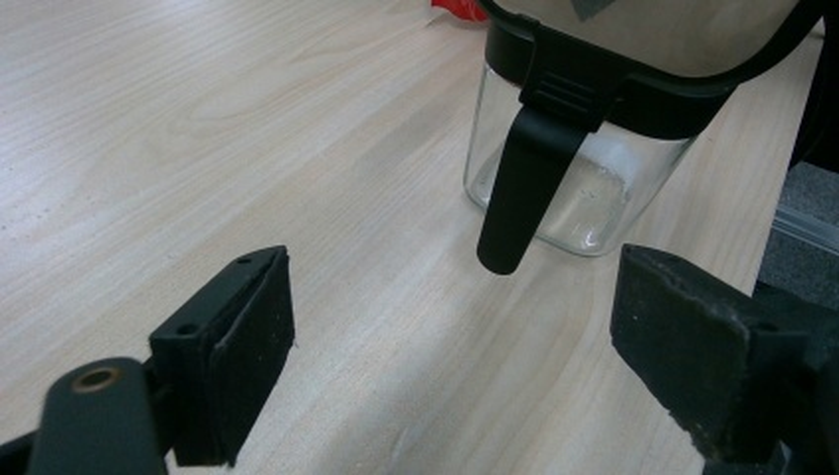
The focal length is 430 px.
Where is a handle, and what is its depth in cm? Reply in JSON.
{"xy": [543, 143], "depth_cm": 11.6}
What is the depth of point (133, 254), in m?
0.167
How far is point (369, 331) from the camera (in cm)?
15.5
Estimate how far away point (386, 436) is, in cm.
13.5
